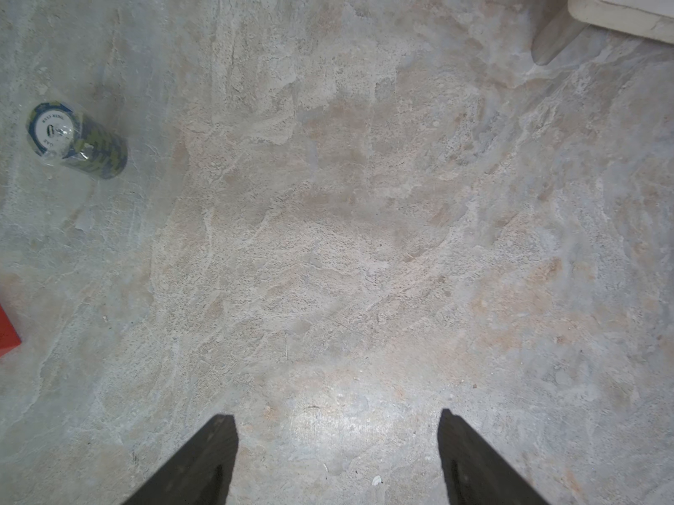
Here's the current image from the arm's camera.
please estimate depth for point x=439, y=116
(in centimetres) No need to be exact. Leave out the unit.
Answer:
25
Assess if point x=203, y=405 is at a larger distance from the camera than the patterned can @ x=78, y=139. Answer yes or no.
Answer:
yes
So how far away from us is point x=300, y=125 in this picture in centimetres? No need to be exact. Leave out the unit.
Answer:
25
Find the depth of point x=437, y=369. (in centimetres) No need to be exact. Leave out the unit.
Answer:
24
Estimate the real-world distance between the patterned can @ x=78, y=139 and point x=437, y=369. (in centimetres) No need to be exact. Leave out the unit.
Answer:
32
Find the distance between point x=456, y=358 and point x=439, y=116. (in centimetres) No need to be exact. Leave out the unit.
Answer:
20
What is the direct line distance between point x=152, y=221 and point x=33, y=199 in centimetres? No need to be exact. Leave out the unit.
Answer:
10
